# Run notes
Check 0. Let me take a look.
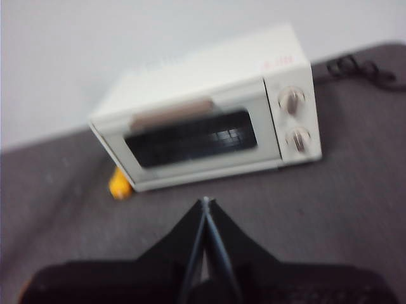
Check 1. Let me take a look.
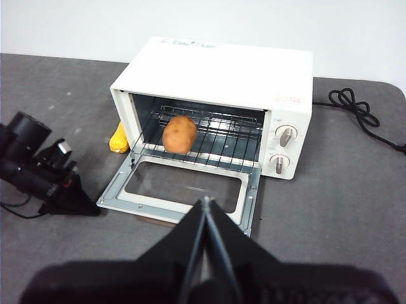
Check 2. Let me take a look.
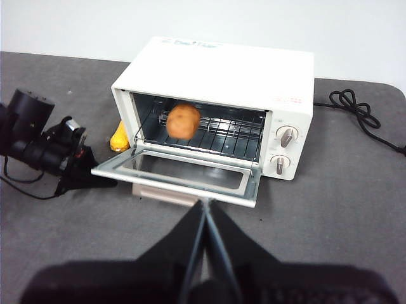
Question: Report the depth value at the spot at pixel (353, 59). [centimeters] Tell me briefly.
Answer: Estimated at 82.3 cm.

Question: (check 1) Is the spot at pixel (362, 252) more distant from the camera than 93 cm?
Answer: nope

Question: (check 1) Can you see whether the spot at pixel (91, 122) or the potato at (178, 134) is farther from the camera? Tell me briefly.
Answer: The spot at pixel (91, 122) is further away.

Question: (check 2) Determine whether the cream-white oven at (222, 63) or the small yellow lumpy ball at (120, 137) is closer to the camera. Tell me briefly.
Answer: The cream-white oven, I think.

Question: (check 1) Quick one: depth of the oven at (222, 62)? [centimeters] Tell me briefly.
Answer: Close to 56.8 cm.

